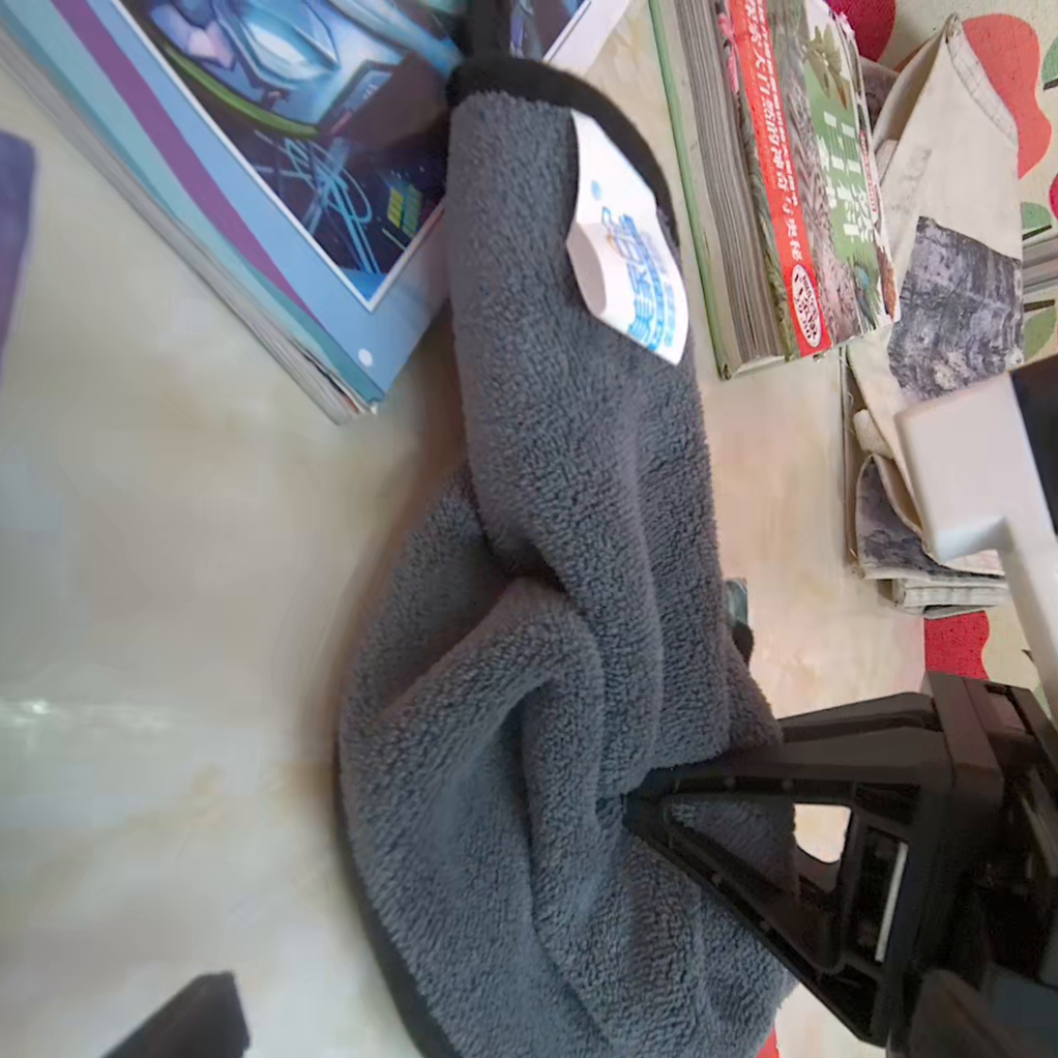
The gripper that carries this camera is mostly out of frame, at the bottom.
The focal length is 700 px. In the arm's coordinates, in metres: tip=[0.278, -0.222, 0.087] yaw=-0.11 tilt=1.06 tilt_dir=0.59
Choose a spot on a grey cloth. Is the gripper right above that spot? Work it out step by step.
Grey cloth: at (545, 675)
Going straight down, the gripper lands at: (278, 911)
Offset right in the image: about 0.030 m
Offset up in the image: about 0.044 m
Image right, in the arm's axes = (cos(yaw), sin(yaw)) = (cos(-0.11), sin(-0.11)) = (0.994, -0.110)
Image up, in the arm's axes = (-sin(yaw), cos(yaw)) = (0.110, 0.994)
Move = offset right * image right + offset up * image up = 0.030 * (0.994, -0.110) + 0.044 * (0.110, 0.994) = (0.035, 0.040) m
Target = tip + move = (0.278, -0.222) + (0.035, 0.040) = (0.313, -0.182) m
Length of the move = sqrt(0.035^2 + 0.040^2) = 0.053 m
Lined up (within 0.02 m)? 0.053 >= 0.02, so no
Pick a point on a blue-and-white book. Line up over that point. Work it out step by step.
Blue-and-white book: at (255, 114)
Going straight down, the gripper lands at: (278, 911)
Offset right in the image: about -0.017 m
Offset up in the image: about 0.149 m
Image right, in the arm's axes = (cos(yaw), sin(yaw)) = (cos(-0.11), sin(-0.11)) = (0.994, -0.110)
Image up, in the arm's axes = (-sin(yaw), cos(yaw)) = (0.110, 0.994)
Move = offset right * image right + offset up * image up = -0.017 * (0.994, -0.110) + 0.149 * (0.110, 0.994) = (-0.001, 0.150) m
Target = tip + move = (0.278, -0.222) + (-0.001, 0.150) = (0.277, -0.072) m
Length of the move = sqrt((-0.001)^2 + 0.150^2) = 0.150 m
Lined up already (within 0.02 m)? 0.150 >= 0.02, so no
